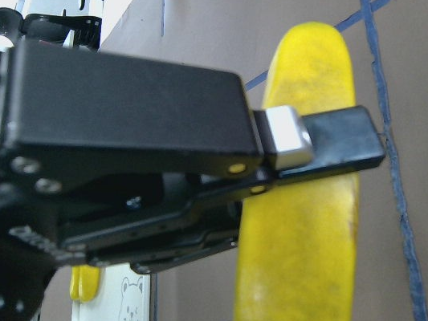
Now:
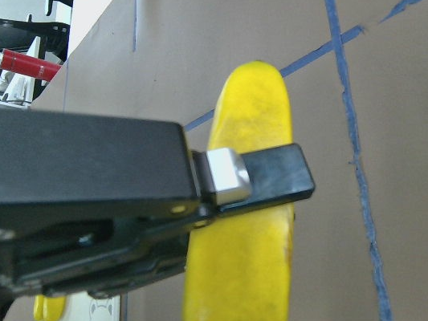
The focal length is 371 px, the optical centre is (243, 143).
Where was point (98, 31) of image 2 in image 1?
[128, 19]
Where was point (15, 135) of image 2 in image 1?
moved
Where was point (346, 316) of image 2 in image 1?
[375, 290]
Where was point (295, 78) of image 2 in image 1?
hidden
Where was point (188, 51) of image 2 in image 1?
[215, 32]
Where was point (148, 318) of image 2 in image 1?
[177, 295]
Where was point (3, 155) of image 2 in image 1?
moved
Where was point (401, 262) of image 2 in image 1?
out of view
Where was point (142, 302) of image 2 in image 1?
[171, 280]
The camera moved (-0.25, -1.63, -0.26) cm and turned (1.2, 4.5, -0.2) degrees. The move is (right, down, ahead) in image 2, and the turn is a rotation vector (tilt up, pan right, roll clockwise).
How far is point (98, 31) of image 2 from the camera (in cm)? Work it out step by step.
Match in image 1: (128, 19)
Lens distortion: small
Without the rotation = (128, 19) rotated by (-1.2, -4.5, 0.2) degrees = (97, 24)
Shift in y = 24 - 31 = -7 px, too small to triangulate
Estimated depth: about 84.8 cm
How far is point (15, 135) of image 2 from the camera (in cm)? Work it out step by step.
Match in image 1: it moved, so can't triangulate
Estimated depth: about 8.5 cm
